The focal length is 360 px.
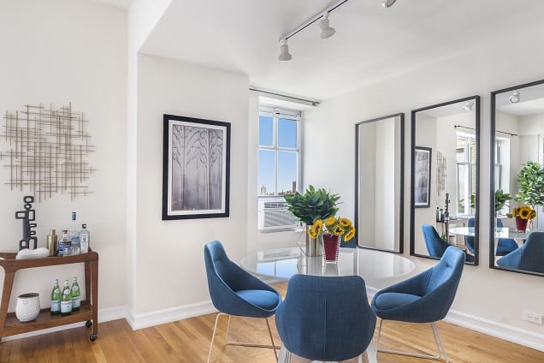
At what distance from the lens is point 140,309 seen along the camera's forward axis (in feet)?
10.8

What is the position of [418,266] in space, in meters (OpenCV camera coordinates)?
(1.54, 0.90, 3.69)

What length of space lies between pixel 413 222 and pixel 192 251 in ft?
7.63

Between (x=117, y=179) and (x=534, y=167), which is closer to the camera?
(x=534, y=167)

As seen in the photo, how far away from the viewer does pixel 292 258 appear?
8.98 feet

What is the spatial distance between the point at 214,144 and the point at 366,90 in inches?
78.8

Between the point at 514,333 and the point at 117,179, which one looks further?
the point at 117,179

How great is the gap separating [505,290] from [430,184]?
115 centimetres

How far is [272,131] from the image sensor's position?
528 centimetres

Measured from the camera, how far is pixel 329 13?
99.0 inches

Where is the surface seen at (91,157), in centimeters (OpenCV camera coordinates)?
(-169, -22, 339)

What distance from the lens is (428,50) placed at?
3266 mm

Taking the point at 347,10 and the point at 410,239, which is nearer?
the point at 347,10

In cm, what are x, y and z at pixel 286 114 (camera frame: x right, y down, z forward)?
(22, -101, 536)

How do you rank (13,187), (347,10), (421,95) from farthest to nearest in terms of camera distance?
1. (421,95)
2. (13,187)
3. (347,10)

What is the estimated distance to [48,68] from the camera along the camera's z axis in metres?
3.19

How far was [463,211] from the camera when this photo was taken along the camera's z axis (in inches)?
130

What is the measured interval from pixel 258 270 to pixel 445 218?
2115mm

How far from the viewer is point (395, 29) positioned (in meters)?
2.83

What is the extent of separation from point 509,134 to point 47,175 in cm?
401

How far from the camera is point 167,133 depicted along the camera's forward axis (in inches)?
135

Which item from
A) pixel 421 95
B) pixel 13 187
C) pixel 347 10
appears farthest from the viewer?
pixel 421 95

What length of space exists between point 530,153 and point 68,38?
4142 millimetres
